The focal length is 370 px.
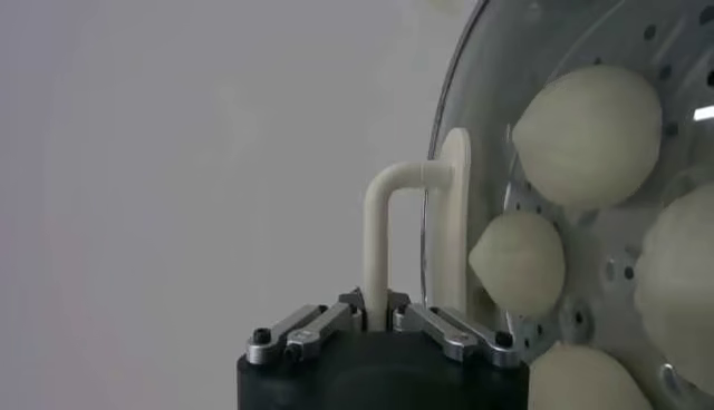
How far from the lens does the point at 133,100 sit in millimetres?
502

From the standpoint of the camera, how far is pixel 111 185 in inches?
19.56

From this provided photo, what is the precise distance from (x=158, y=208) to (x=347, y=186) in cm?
26.1

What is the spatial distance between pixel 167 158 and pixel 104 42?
0.595ft

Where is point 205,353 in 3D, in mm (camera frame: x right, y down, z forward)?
(-210, 202, 500)

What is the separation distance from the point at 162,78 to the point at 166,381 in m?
0.416

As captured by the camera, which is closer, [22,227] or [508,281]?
[508,281]

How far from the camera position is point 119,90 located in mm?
501

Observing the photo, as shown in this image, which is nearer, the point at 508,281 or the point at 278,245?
the point at 508,281

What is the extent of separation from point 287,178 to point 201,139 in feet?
0.427

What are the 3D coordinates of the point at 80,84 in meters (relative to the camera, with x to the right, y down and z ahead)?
(-0.381, -0.168, 0.498)

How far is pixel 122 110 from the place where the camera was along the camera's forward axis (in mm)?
501

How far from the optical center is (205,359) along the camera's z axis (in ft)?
1.641

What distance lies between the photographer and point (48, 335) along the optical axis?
48.3 cm

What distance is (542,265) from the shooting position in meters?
0.227

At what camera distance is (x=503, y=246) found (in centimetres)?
23.5

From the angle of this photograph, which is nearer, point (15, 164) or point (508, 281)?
point (508, 281)

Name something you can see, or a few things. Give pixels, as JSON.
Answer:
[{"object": "round glass lid", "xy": [442, 167]}]
